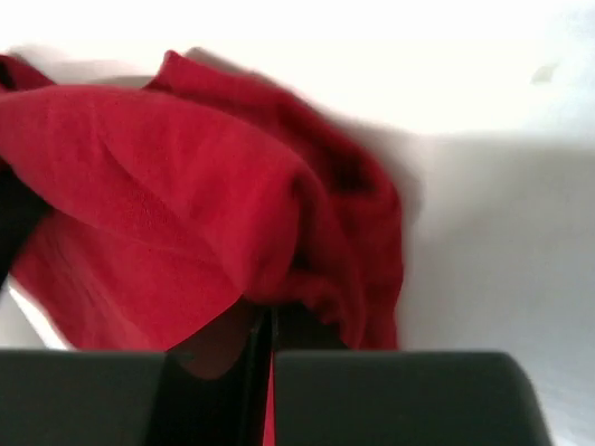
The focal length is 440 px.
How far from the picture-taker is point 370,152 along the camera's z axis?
103mm

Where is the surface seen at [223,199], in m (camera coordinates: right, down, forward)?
(-0.020, -0.006, 0.119)

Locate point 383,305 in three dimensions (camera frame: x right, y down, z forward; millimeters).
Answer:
(24, 23, 123)

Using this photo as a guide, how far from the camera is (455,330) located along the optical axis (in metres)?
0.116

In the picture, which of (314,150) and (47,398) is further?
(314,150)

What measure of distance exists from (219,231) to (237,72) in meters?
0.043

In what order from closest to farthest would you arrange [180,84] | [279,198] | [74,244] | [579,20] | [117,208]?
[579,20]
[279,198]
[180,84]
[117,208]
[74,244]

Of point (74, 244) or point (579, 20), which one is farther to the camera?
point (74, 244)

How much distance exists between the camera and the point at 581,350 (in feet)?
0.312

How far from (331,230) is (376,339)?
0.127 ft

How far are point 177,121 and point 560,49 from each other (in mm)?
97

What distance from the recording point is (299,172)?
10.8 centimetres

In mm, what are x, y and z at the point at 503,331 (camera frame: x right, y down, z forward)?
(50, 26, 106)

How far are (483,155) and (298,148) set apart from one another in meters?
0.046

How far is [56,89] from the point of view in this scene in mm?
156

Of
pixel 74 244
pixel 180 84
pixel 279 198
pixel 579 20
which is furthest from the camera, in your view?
pixel 74 244

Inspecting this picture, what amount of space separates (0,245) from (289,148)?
180mm

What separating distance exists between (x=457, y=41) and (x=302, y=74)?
0.038 metres

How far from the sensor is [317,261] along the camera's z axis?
116 millimetres

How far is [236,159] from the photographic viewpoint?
117mm

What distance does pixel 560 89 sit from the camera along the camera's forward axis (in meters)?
0.072

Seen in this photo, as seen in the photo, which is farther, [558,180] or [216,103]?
[216,103]

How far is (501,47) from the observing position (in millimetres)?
74
